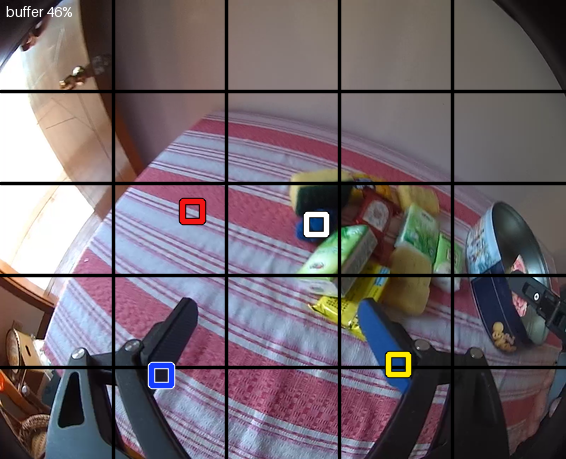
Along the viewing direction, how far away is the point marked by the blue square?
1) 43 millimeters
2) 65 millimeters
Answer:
2)
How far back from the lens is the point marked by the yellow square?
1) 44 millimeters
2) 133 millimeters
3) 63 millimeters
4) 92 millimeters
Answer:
3)
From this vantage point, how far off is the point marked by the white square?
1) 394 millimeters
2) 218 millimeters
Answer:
2)
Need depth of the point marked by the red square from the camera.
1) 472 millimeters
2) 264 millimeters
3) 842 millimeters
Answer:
2)
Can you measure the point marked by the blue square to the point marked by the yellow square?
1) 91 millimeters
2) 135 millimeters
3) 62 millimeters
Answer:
1)
